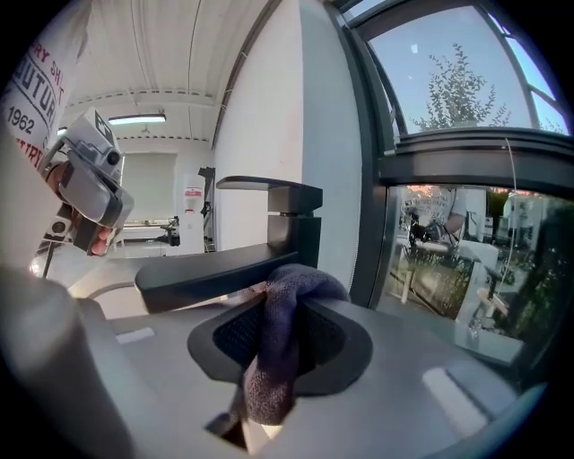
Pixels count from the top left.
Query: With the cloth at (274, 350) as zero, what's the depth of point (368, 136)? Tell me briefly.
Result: Approximately 24.4 cm.
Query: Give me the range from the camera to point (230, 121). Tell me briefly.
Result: Depth: 131.8 cm.
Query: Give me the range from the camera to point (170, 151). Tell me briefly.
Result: The camera is 296.2 cm from point (170, 151).
